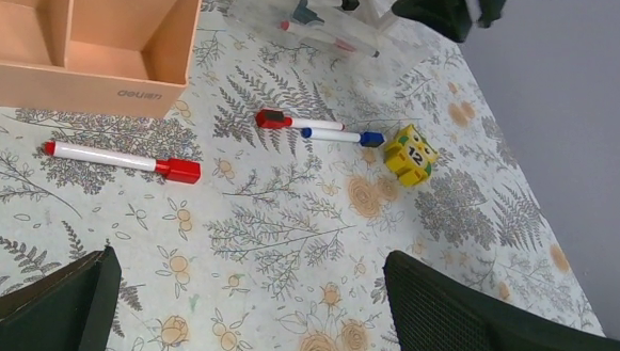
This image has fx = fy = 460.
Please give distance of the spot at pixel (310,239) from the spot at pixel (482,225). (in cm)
~28.1 cm

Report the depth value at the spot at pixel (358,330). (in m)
~0.373 m

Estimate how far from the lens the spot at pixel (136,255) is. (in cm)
~28.1 cm

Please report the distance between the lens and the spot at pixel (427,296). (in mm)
~115 mm

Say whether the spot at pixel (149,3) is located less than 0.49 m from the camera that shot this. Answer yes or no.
yes

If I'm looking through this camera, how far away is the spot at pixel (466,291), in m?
~0.107 m

